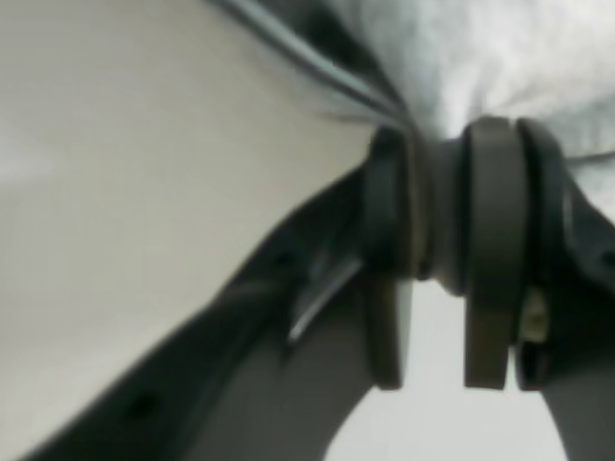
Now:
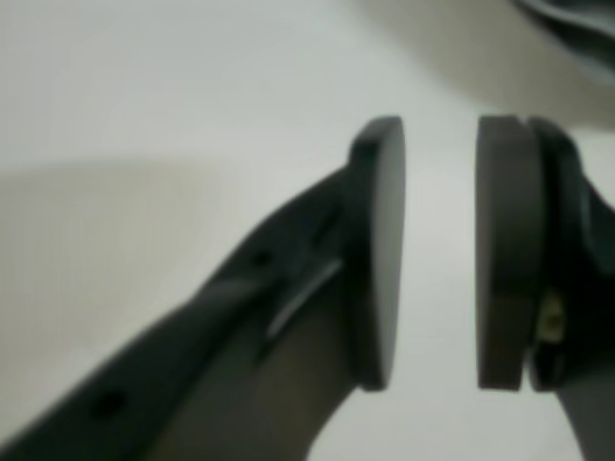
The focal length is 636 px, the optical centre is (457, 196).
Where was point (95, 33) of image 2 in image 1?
out of view
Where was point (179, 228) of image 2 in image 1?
out of view
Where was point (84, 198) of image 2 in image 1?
out of view
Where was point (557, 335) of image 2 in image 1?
on the gripper
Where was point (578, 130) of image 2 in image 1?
hidden
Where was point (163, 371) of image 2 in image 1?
on the gripper
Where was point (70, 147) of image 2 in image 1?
out of view
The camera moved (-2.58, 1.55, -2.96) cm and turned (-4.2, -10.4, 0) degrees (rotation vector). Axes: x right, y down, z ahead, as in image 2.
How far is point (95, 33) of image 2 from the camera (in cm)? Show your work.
Match in image 1: out of view, so can't triangulate
Depth by eye ≈ 14.3 cm
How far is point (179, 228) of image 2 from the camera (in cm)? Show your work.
Match in image 1: out of view, so can't triangulate
Depth by eye ≈ 16.3 cm
